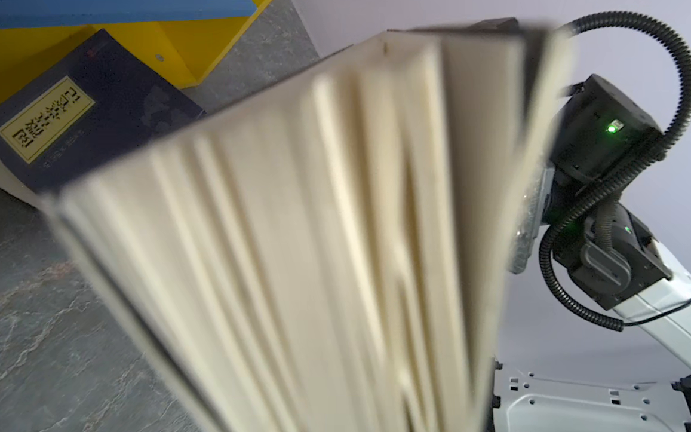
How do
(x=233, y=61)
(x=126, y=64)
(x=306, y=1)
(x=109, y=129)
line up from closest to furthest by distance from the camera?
(x=109, y=129) < (x=126, y=64) < (x=233, y=61) < (x=306, y=1)

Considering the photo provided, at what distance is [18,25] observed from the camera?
0.870 feet

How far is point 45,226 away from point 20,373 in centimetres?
10.9

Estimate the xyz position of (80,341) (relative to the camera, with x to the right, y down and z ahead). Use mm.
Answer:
(-212, 94, 346)

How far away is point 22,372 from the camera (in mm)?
316

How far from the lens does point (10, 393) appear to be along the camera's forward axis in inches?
12.08

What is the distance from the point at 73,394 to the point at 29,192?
0.495ft

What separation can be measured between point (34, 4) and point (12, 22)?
0.062 ft

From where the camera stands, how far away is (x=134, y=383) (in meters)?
0.362

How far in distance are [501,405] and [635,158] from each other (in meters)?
0.311

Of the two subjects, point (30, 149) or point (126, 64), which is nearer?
point (30, 149)

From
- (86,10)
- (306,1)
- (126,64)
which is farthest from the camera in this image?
(306,1)

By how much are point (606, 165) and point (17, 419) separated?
1.496 ft

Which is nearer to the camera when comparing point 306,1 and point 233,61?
point 233,61

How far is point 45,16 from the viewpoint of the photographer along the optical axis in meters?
0.272

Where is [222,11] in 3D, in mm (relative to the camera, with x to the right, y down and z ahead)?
(-120, -191, 400)

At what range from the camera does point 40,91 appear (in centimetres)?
35.5

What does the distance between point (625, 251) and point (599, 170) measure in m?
0.072

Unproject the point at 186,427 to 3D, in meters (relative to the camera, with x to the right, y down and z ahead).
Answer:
(-0.139, 0.175, 0.377)

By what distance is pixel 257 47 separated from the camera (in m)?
0.651

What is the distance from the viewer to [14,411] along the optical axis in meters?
0.305

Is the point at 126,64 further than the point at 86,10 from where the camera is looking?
Yes

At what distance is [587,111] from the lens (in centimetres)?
27.6
